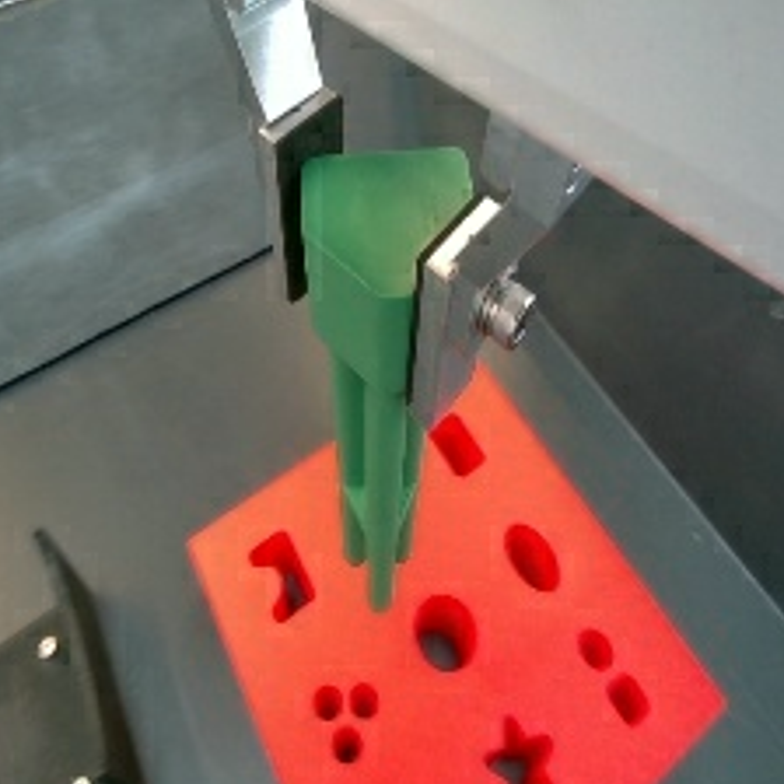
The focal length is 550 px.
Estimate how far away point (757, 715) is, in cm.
34.5
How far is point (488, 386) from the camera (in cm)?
39.3
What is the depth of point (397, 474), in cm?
16.4
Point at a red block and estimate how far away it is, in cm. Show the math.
Pixel: (558, 666)
Edge pixels: (277, 780), (613, 545)
Size in pixels = sqrt((613 - 277)^2 + (780 - 545)^2) = 410 px
Physical size: about 22.8 cm
Depth = focal length * physical size / size in pixels = 550 * 22.8 / 410 = 30.6 cm
